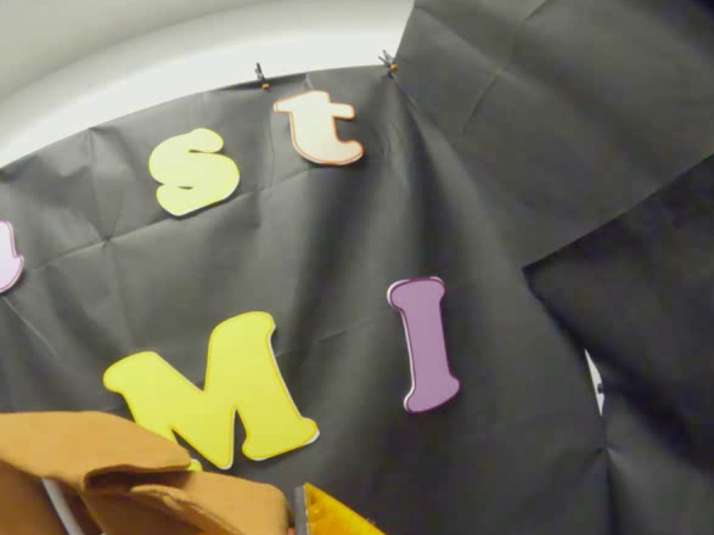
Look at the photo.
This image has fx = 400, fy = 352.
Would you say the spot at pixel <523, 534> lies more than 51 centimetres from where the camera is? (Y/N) Y.
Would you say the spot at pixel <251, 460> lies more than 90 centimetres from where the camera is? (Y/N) N.
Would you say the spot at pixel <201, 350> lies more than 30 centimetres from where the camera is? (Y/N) Y.
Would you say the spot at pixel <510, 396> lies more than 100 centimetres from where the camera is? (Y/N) N.
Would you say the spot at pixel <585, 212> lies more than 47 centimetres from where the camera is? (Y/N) Y.
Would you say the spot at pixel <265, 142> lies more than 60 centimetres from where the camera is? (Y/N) Y.
